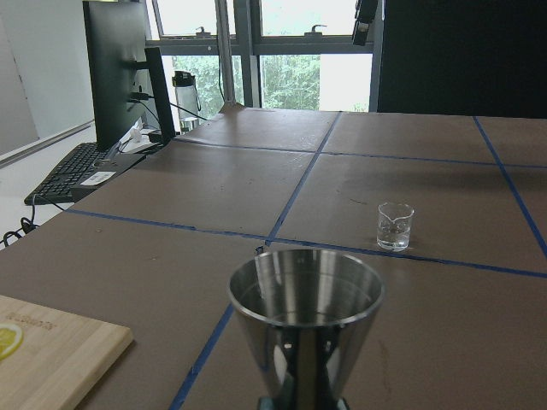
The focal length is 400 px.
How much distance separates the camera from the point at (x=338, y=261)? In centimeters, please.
20.0 cm.
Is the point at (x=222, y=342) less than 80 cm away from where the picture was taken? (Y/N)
Y.
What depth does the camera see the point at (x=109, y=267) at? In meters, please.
0.571 m.
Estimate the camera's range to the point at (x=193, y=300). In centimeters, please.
50.3 cm.
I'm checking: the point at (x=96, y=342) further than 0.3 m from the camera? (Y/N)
Y.
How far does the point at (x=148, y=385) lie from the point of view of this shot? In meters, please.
0.391 m.
